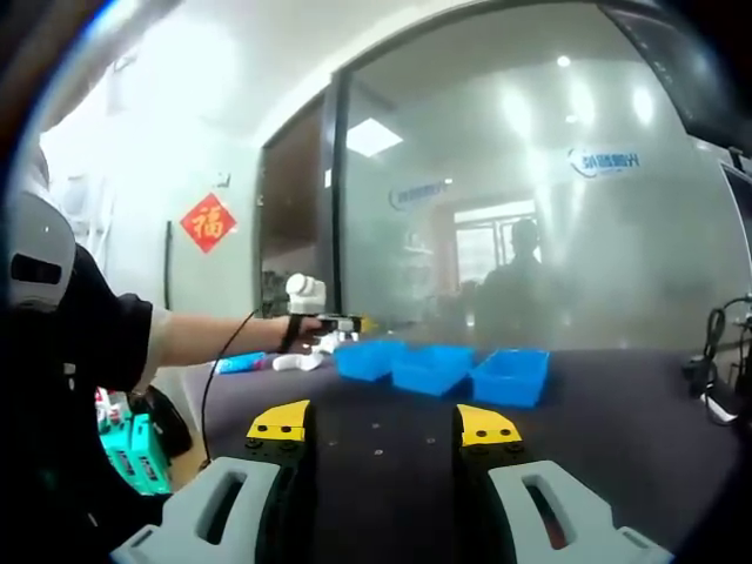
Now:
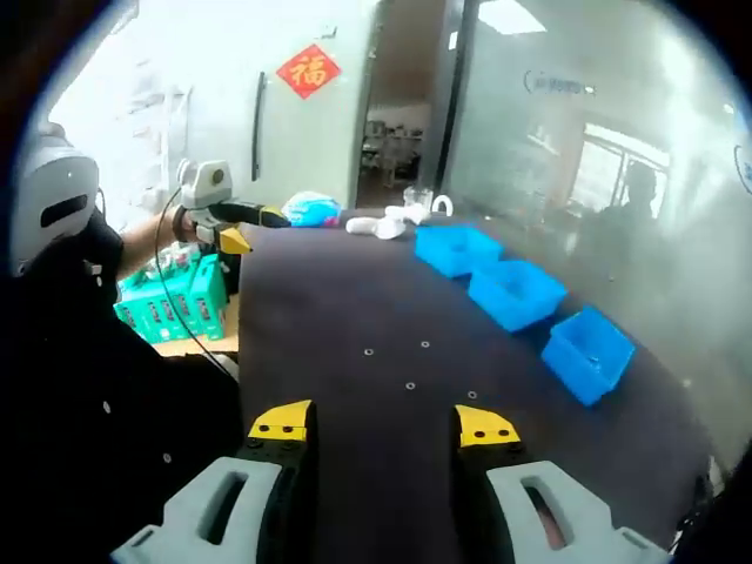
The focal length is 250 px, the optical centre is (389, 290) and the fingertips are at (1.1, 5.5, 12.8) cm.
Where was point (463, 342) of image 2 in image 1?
[405, 414]
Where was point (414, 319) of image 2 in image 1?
[358, 412]
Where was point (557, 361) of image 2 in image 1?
[489, 393]
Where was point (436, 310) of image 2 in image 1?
[373, 403]
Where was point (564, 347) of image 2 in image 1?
[491, 380]
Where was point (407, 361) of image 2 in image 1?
[366, 439]
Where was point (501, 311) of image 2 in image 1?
[426, 384]
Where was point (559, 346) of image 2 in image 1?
[486, 381]
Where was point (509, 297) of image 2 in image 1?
[429, 370]
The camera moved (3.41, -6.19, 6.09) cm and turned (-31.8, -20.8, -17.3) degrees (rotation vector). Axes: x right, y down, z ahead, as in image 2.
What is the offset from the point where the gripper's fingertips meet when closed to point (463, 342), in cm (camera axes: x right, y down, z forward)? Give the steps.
Match in image 1: (405, 414)
Lens distortion: too large to triangulate
Estimated depth ~ 30.7 cm
Right of the camera ~ 9.6 cm
Down from the camera ~ 6.7 cm
Offset = (right, down, depth) - fingertips = (9.6, 6.7, 30.7) - (1.1, 5.5, 12.8) = (8.5, 1.2, 17.9) cm
Would the fingertips close on that exact spot? no
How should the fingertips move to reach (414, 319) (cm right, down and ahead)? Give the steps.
Match in image 1: (358, 412)
Lens distortion: too large to triangulate
Estimated depth ~ 33.4 cm
Right of the camera = (x - centre x) * depth / focal length = (414 - 389) * 33.4 / 250 = 3.3 cm
Down from the camera = (y - centre y) * depth / focal length = (319 - 290) * 33.4 / 250 = 3.9 cm
Offset = (right, down, depth) - fingertips = (3.3, 3.9, 33.4) - (1.1, 5.5, 12.8) = (2.2, -1.6, 20.6) cm
Would the fingertips close on that exact spot? no
